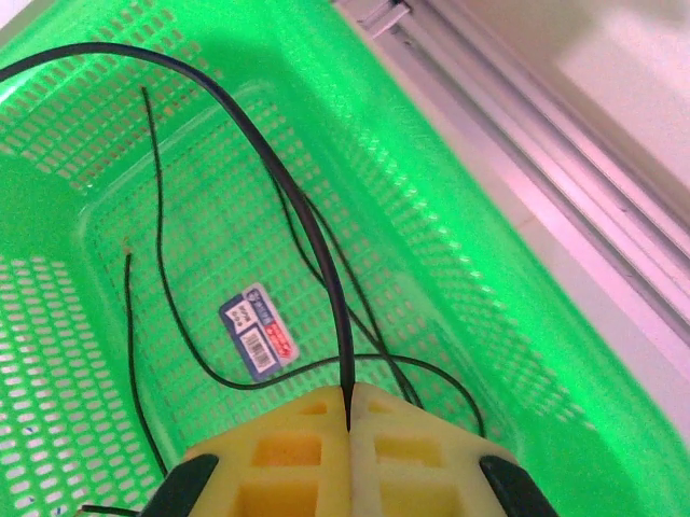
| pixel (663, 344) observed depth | 22.3cm |
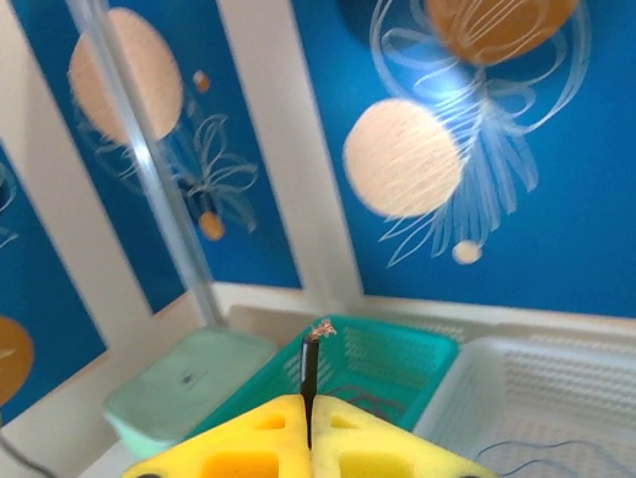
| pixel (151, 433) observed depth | 69.1cm |
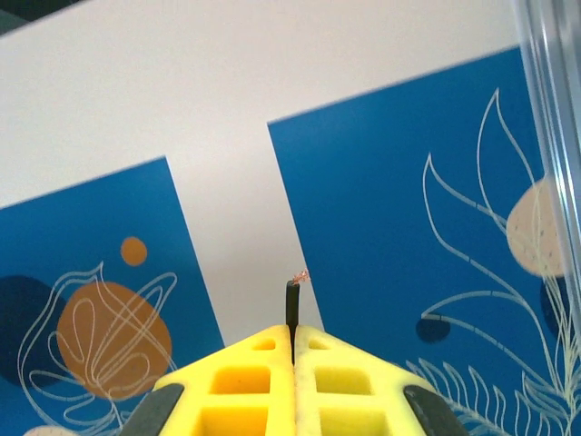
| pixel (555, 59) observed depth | 31.0cm |
